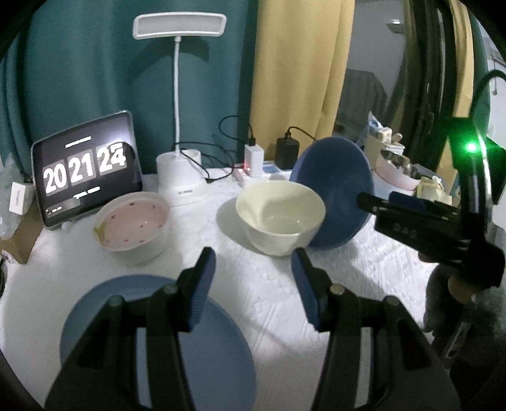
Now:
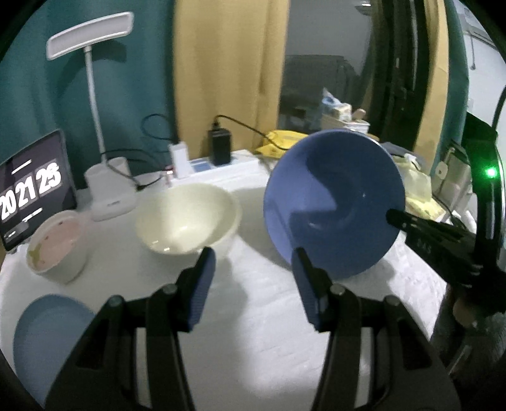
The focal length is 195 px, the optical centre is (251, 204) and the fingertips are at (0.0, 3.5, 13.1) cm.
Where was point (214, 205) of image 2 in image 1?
[300, 202]
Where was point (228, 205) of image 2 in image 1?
[315, 203]
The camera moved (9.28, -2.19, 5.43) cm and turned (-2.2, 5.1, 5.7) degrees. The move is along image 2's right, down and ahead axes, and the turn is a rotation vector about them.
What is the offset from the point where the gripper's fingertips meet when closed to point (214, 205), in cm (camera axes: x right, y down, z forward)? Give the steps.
Match in image 1: (300, 202)
Lens distortion: small
Without the rotation = (300, 202) rotated by (2.2, -5.1, -5.7) degrees = (281, 191)
Parallax in x = 281 - 214 = 67 px
Pixels from centre = 281 - 251 = 30 px
Depth = (focal length * move right - pixels from centre * move ahead) / parallax = (195 * 9.28 - 30 * 5.43) / 67 = (1809.6 - 162.9) / 67 = 1646.7 / 67 = 24.6 cm
Right of the camera = (x - centre x) * depth / focal length = (214 - 251) * 24.6 / 195 = -4.7 cm
Down from the camera = (y - centre y) * depth / focal length = (205 - 204) * 24.6 / 195 = 0.1 cm
From the fingertips = (right, down, depth) - fingertips = (-4.7, 0.1, 24.6) - (0.0, 3.5, 13.1) = (-4.7, -3.4, 11.5) cm
Between the fingers? no
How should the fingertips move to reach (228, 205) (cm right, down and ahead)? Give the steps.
Match in image 1: (315, 203)
Lens distortion: small
Without the rotation = (315, 203) rotated by (2.2, -5.1, -5.7) degrees = (296, 190)
Parallax in x = 296 - 228 = 68 px
Pixels from centre = 296 - 251 = 45 px
Depth = (focal length * move right - pixels from centre * move ahead) / parallax = (195 * 9.28 - 45 * 5.43) / 68 = (1809.6 - 244.35) / 68 = 1565.25 / 68 = 23.0 cm
Right of the camera = (x - centre x) * depth / focal length = (228 - 251) * 23.0 / 195 = -2.7 cm
Down from the camera = (y - centre y) * depth / focal length = (205 - 204) * 23.0 / 195 = 0.1 cm
From the fingertips = (right, down, depth) - fingertips = (-2.7, 0.1, 23.0) - (0.0, 3.5, 13.1) = (-2.7, -3.4, 9.9) cm
Between the fingers? no
